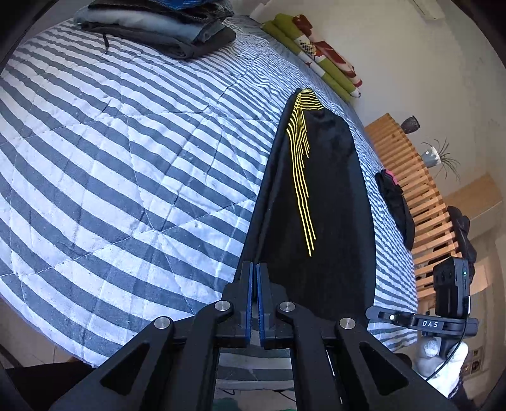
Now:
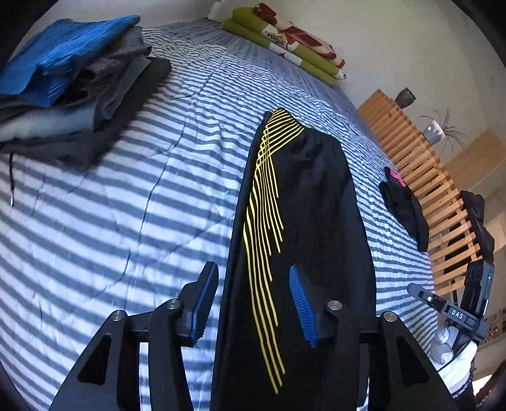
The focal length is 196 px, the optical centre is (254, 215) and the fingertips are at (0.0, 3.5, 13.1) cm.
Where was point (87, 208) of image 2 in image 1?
[181, 74]
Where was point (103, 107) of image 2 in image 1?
[204, 33]
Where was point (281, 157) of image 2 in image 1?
[307, 115]
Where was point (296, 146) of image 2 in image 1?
[317, 115]
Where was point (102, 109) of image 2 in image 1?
[203, 33]
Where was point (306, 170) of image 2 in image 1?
[323, 131]
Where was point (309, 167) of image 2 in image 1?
[325, 130]
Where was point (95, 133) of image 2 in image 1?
[192, 44]
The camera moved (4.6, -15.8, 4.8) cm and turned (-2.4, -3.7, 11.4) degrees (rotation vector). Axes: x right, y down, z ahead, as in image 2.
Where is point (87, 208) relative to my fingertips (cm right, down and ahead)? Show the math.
In image 1: (181, 74)
Lens distortion: too large to triangulate
Depth ≈ 13.7 cm
Right of the camera ≈ -16.1 cm
Down from the camera ≈ -0.7 cm
Offset = (right, down, depth) − fingertips = (-16.1, -0.7, 13.7) − (0.0, 3.5, 13.1) = (-16.1, -4.2, 0.6) cm
Between the fingers? no
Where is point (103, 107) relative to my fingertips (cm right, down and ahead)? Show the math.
In image 1: (204, 33)
Lens distortion: too large to triangulate
Depth ≈ 14.5 cm
Right of the camera ≈ -17.1 cm
Down from the camera ≈ -12.3 cm
Offset = (right, down, depth) − fingertips = (-17.1, -12.3, 14.5) − (0.0, 3.5, 13.1) = (-17.1, -15.8, 1.4) cm
Between the fingers? no
